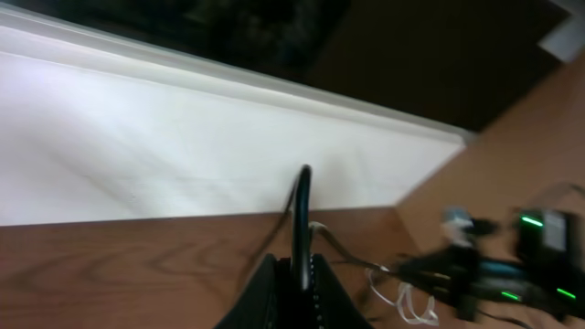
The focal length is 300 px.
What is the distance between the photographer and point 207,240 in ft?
2.227

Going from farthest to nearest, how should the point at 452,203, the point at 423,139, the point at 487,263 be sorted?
1. the point at 452,203
2. the point at 423,139
3. the point at 487,263

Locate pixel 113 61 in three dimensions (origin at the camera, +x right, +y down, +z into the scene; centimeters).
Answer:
(-22.5, -12.8, 36.6)

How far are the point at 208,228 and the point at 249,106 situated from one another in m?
0.347

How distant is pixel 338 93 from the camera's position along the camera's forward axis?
64.6 centimetres

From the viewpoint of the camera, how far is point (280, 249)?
765 millimetres

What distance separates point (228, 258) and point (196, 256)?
7.1 centimetres

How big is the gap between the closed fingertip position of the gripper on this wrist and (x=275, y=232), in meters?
0.718

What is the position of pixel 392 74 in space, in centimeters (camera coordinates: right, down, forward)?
(22.0, -20.3, 66.6)

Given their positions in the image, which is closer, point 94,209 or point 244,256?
point 94,209

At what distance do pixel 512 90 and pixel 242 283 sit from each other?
94.3 centimetres

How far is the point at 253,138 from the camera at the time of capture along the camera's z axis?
563mm

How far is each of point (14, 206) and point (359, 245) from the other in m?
0.819

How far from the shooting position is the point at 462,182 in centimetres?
97.0

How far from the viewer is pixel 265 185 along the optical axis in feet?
2.329

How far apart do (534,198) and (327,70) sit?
69.6 cm

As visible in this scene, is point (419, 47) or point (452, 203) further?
point (452, 203)

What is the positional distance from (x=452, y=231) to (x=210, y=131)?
0.395 m

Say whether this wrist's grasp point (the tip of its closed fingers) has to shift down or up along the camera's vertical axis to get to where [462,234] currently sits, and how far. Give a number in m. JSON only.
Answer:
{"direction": "down", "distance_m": 0.053}

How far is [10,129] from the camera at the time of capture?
14.87 inches

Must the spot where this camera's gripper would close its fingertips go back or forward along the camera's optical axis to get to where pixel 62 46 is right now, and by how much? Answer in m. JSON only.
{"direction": "forward", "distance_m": 0.240}

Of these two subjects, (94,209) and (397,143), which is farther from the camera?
(397,143)

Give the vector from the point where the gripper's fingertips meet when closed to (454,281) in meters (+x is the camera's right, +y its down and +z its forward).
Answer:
(0.207, 0.116, 0.284)

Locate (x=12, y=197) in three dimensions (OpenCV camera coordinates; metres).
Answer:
(-0.444, 0.052, 0.463)

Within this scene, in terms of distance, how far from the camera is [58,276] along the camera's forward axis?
497mm

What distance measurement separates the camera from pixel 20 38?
0.316 meters

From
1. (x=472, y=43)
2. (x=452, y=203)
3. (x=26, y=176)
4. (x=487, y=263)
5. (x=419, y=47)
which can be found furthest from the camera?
(x=452, y=203)
